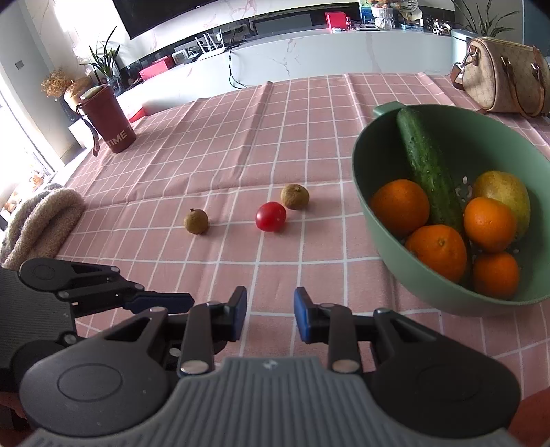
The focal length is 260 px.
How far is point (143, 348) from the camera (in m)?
0.060
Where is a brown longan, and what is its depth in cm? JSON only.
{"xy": [295, 196], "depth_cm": 23.5}
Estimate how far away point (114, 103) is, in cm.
42.2
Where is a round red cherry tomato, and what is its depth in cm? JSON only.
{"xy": [271, 216], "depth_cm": 23.1}
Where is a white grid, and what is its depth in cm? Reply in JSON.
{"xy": [241, 144], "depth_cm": 34.9}
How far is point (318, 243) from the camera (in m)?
0.222
